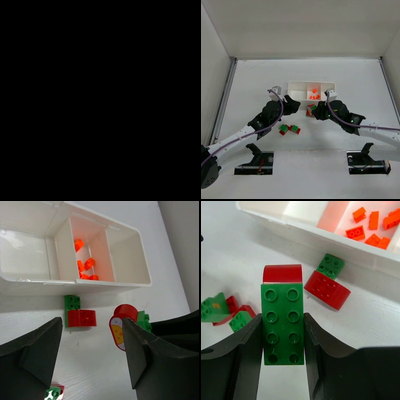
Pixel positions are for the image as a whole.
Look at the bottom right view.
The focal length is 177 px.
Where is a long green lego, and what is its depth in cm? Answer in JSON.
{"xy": [282, 324], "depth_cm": 13.0}
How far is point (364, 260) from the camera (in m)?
0.207
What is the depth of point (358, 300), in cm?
24.7
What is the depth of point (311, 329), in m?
0.104
